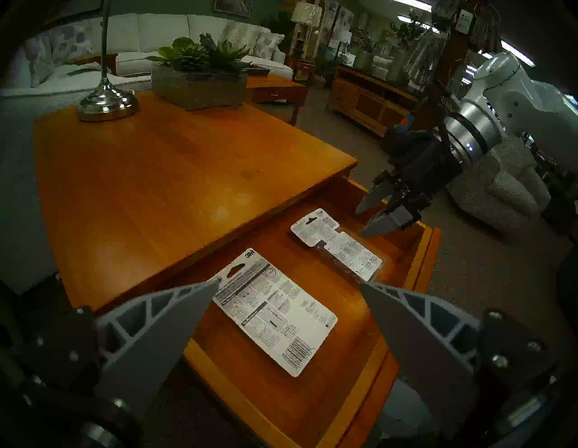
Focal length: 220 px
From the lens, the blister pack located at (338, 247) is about 0.39 meters away.
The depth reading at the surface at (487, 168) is 1.48 meters.
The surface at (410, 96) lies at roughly 2.16 meters from the camera.
